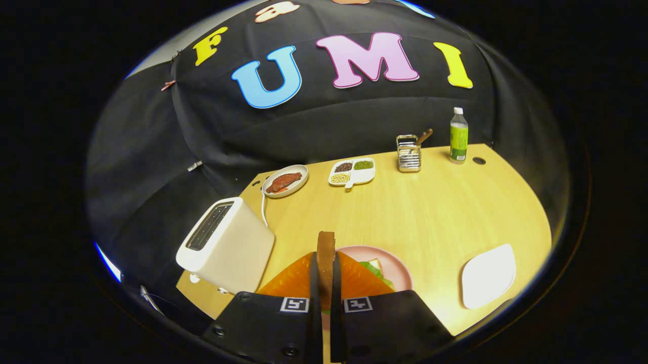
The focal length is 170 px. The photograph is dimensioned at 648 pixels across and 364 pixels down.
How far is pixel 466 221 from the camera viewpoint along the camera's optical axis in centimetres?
27.2

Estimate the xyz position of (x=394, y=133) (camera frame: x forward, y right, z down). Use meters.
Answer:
(0.621, 0.273, -0.264)

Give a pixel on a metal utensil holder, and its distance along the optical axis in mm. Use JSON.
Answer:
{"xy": [409, 154], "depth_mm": 474}

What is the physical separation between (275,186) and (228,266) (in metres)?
0.419

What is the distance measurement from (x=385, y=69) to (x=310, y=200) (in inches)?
24.50

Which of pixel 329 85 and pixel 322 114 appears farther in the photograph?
pixel 322 114

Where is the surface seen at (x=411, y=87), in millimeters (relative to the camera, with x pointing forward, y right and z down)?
(465, 323, -453)

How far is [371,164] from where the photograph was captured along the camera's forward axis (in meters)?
0.562

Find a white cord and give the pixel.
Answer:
(262, 207)

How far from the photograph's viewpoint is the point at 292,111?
0.618m

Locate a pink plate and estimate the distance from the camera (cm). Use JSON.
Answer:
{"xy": [392, 264], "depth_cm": 24.6}

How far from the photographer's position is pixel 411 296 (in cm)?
6.4

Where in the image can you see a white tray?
(488, 276)

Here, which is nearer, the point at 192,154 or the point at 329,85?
the point at 329,85

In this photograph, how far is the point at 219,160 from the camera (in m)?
0.818

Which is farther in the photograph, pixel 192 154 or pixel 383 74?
pixel 192 154

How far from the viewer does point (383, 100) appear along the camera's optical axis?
53.1cm

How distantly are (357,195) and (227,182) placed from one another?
85.6 centimetres

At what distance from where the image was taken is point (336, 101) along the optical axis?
56.7 cm

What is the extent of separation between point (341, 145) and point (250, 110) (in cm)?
47.1

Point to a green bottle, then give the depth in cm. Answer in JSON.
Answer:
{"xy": [458, 136], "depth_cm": 37.7}

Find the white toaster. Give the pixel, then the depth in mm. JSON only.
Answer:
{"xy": [227, 245], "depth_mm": 229}

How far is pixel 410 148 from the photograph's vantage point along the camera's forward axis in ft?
1.511
